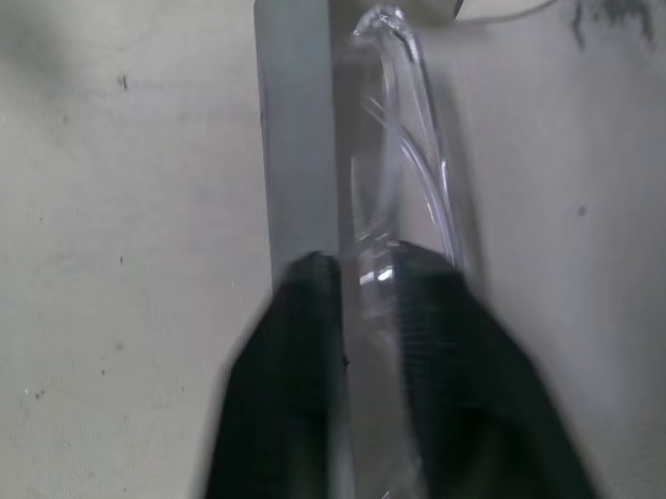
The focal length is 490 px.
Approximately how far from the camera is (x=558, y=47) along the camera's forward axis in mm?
134

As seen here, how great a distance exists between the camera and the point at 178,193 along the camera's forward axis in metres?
0.138

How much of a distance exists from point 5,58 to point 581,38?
0.558ft

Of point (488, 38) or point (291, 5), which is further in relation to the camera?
point (488, 38)

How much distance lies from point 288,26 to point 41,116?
8.5cm

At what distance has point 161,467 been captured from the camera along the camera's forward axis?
13.1 cm

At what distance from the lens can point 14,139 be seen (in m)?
0.140

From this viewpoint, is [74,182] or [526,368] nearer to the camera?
[526,368]

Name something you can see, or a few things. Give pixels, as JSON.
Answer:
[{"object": "glasses", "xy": [401, 162]}]

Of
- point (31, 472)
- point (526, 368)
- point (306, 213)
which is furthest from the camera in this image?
point (31, 472)

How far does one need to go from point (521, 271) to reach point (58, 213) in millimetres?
130

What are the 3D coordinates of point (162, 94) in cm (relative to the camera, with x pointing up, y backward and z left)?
(4.7, -14.1, 5.1)

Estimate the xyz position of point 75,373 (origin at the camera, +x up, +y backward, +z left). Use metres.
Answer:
(-0.035, -0.133, 0.072)

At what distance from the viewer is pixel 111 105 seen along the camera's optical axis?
141 mm

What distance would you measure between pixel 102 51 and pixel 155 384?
0.331 feet

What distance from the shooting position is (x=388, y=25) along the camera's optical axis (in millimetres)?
124

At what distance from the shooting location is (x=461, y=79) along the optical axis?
0.131 metres

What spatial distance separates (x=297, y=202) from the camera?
10.2cm
